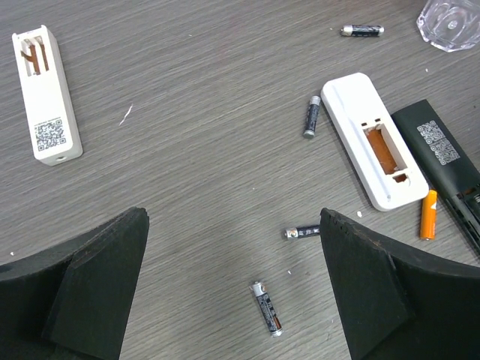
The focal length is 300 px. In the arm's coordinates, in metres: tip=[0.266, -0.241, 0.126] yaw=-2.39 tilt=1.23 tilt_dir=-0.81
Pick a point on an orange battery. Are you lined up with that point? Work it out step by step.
Orange battery: at (429, 209)
Going straight down, the gripper lands at: (237, 246)
Error right in the picture: about 0.163 m
Error up in the picture: about 0.028 m
Picture right, in the arm's axes = (cos(yaw), sin(yaw)) = (cos(-2.39), sin(-2.39)) = (-0.731, -0.683)
Picture up, in the arm's axes = (-sin(yaw), cos(yaw)) = (0.683, -0.731)
Move = error right * picture right + error up * picture up = 0.163 * (-0.731, -0.683) + 0.028 * (0.683, -0.731) = (-0.100, -0.132) m
Target = tip + move = (0.266, -0.241) + (-0.100, -0.132) = (0.166, -0.373) m
Length of the move = sqrt((-0.100)^2 + (-0.132)^2) = 0.166 m
Lined up (within 0.02 m)? 0.166 >= 0.02, so no
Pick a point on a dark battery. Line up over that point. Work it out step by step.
Dark battery: at (349, 30)
Going straight down, the gripper lands at: (237, 246)
Error right in the picture: about 0.117 m
Error up in the picture: about 0.219 m
Picture right, in the arm's axes = (cos(yaw), sin(yaw)) = (cos(-2.39), sin(-2.39)) = (-0.731, -0.683)
Picture up, in the arm's axes = (-sin(yaw), cos(yaw)) = (0.683, -0.731)
Move = error right * picture right + error up * picture up = 0.117 * (-0.731, -0.683) + 0.219 * (0.683, -0.731) = (0.064, -0.240) m
Target = tip + move = (0.266, -0.241) + (0.064, -0.240) = (0.330, -0.481) m
Length of the move = sqrt(0.064^2 + (-0.240)^2) = 0.248 m
Lined up before the move (within 0.02 m)? 0.248 >= 0.02, so no
